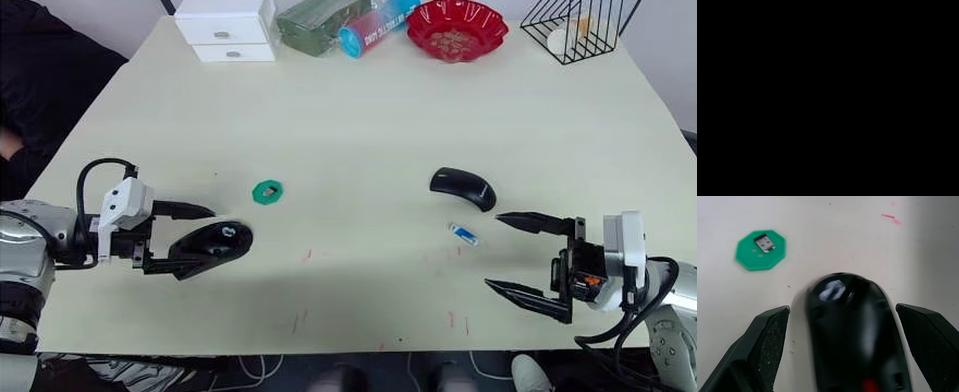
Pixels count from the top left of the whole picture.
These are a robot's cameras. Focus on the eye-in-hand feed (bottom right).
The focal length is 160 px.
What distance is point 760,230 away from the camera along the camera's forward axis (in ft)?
0.569

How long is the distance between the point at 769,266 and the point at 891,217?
148mm

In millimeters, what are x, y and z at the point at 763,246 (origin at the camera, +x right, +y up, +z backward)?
(-64, 47, -161)

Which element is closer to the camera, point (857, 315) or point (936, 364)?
point (936, 364)

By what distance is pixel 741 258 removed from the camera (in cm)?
15.7

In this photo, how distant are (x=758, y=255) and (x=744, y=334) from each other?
0.115m

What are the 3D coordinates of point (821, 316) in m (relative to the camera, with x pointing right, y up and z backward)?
(-0.004, -0.015, -0.108)

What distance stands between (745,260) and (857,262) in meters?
0.109

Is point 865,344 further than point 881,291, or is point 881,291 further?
point 881,291

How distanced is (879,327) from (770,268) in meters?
0.112

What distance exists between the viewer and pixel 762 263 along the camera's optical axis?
0.504 feet

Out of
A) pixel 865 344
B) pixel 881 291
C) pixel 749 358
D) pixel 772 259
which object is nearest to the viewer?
pixel 749 358

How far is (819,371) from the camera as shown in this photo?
0.094 meters

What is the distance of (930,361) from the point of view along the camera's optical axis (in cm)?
7.1

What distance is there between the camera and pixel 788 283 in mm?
148

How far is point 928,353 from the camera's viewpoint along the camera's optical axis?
2.82 inches

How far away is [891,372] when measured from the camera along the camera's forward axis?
0.296ft
